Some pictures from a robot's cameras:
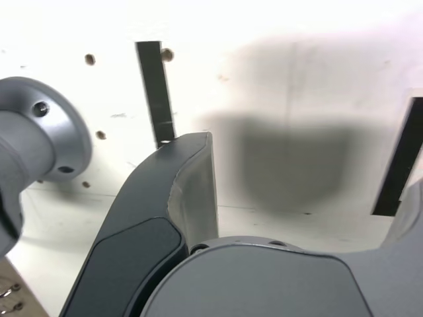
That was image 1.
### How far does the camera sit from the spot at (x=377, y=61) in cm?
16.4 cm

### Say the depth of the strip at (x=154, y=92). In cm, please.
20.4 cm

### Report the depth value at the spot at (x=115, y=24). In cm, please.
18.2 cm

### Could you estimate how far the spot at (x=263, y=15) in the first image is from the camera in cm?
16.3 cm

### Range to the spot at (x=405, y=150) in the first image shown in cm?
19.0 cm

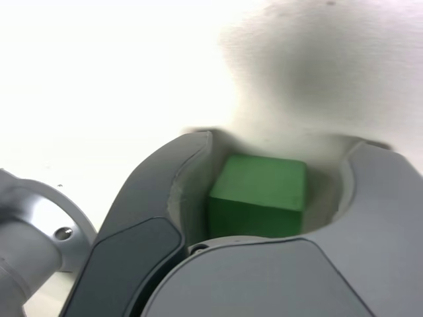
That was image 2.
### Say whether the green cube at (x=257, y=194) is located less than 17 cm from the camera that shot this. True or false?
True

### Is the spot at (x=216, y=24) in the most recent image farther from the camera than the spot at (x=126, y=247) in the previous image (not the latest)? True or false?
True

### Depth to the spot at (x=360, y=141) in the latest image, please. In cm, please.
11.7 cm

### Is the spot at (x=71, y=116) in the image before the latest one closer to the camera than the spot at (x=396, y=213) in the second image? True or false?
False

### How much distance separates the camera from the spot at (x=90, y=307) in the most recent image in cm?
5.6 cm

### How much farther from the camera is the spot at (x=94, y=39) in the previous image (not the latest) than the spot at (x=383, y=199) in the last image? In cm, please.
12.1 cm

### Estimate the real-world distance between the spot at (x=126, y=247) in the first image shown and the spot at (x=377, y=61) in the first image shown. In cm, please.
18.3 cm

